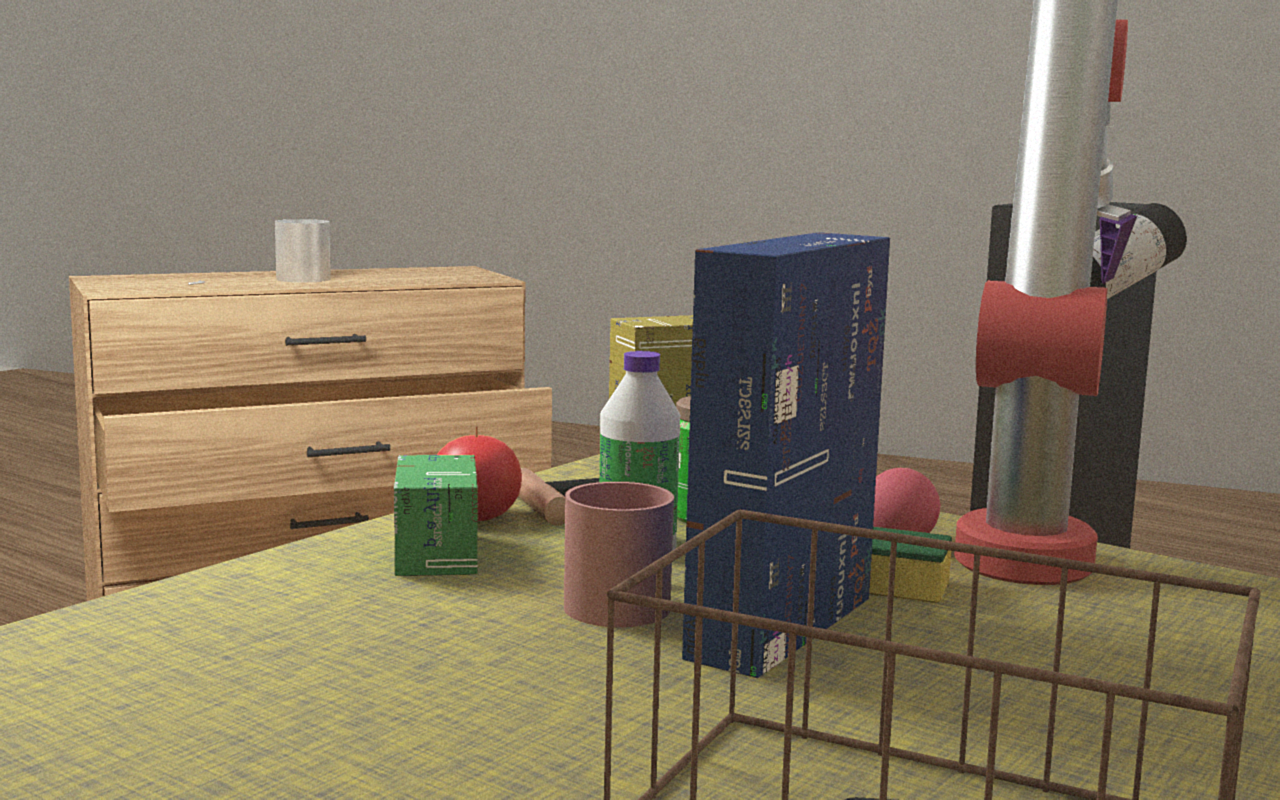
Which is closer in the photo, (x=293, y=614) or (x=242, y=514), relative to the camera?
(x=293, y=614)

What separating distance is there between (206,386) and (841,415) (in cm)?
146.6

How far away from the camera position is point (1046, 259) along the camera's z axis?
113.0cm

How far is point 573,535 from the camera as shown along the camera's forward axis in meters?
1.030

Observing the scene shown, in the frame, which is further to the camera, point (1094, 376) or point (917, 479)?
point (917, 479)

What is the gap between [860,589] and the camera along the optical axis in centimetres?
107.9

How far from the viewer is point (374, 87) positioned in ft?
16.003

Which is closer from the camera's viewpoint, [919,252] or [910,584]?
[910,584]

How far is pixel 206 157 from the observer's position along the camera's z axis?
16.892ft

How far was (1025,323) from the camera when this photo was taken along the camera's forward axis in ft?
3.677

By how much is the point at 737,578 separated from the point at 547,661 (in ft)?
0.578

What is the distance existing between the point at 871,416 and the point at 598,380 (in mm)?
3757

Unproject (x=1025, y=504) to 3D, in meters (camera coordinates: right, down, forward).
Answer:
(0.312, 0.085, 1.153)

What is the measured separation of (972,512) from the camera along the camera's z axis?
1221mm

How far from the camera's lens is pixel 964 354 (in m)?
4.379

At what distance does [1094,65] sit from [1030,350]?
23.7cm

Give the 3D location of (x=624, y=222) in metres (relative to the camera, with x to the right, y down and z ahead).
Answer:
(-0.051, -0.582, 4.667)

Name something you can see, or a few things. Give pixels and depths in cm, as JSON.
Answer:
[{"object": "box", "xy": [435, 515], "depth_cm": 112.0}, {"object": "ball", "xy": [905, 501], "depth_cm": 120.9}]
